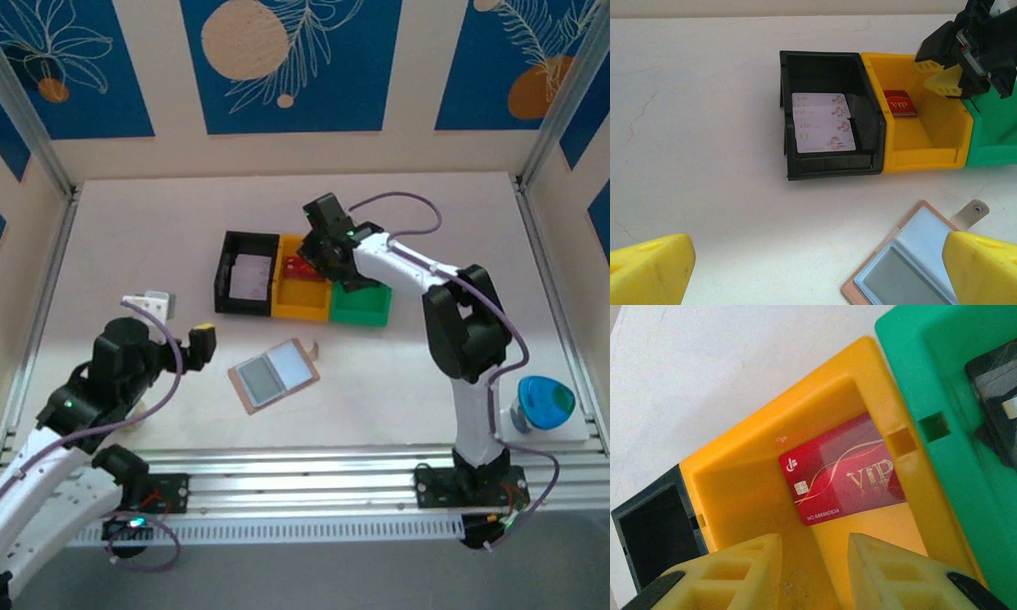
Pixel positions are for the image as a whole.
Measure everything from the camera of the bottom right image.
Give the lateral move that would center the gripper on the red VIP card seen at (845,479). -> 1.9 cm right
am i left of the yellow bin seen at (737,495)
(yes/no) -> no
